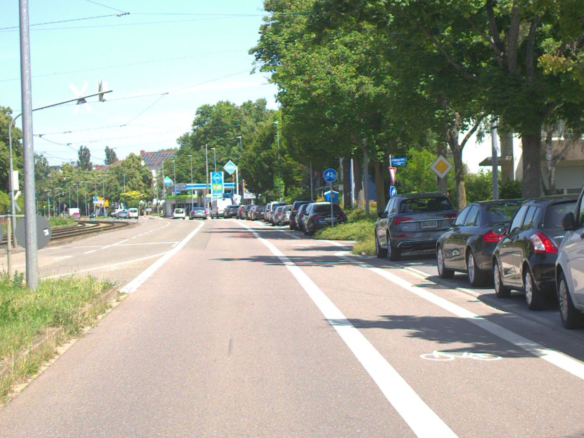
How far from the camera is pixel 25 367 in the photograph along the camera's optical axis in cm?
1194

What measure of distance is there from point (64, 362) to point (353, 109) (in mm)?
49003

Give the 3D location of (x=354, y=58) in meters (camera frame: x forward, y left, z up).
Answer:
(60.46, -2.59, 6.67)

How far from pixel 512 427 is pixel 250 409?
75.8 inches

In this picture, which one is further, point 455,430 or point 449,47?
point 449,47

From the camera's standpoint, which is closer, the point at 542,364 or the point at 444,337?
the point at 542,364

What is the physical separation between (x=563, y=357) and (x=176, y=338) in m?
4.28

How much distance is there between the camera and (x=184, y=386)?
11.6m

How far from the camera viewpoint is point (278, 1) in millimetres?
74865

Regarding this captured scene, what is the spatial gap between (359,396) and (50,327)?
4758 mm

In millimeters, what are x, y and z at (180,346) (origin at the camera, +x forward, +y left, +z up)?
(14875, 1147, -1302)

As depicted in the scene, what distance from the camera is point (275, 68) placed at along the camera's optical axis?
73.4m

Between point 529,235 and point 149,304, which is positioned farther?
point 149,304

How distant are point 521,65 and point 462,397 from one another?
23.5 meters

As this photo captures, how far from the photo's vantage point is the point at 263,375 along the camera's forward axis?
40.6 ft

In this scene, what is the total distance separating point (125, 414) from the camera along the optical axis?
33.6 feet

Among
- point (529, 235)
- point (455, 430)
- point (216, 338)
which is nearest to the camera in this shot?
point (455, 430)

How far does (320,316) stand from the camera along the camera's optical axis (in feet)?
62.0

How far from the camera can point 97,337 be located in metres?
15.8

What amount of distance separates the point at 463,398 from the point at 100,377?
3.19 meters

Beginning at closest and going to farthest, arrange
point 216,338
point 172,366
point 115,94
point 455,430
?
point 455,430
point 172,366
point 216,338
point 115,94

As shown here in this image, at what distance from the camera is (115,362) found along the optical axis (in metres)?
13.5

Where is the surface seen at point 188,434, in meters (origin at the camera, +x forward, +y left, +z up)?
(9.27, 0.66, -1.37)
